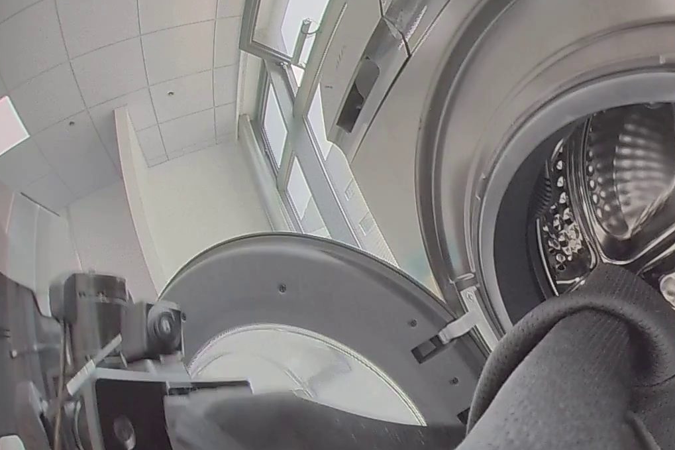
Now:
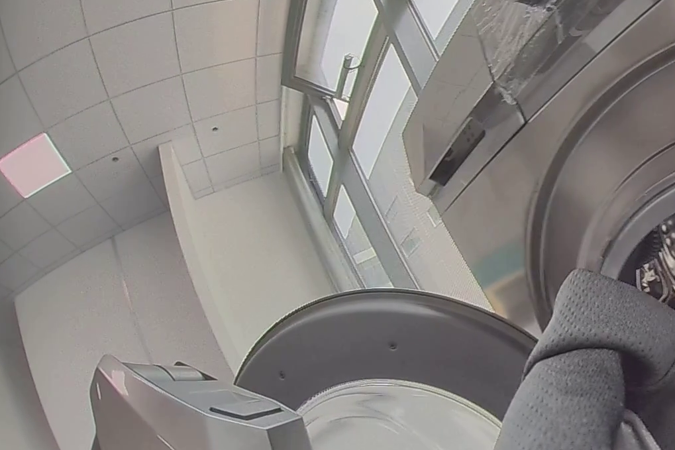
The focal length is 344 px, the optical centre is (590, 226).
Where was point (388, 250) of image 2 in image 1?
[341, 230]
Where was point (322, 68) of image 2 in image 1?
[281, 33]
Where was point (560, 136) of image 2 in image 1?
[439, 68]
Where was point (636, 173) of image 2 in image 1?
[507, 103]
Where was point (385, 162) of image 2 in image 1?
hidden
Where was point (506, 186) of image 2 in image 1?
[397, 127]
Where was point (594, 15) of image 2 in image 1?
out of view
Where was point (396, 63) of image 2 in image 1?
hidden
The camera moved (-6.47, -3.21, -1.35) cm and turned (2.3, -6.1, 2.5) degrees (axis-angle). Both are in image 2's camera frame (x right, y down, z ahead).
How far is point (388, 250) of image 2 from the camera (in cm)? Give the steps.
In image 1: (341, 230)
Lens distortion: too large to triangulate
Estimated depth ~ 243.3 cm
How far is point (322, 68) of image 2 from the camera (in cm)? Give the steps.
In image 1: (281, 33)
Lens distortion: too large to triangulate
Estimated depth ~ 222.6 cm
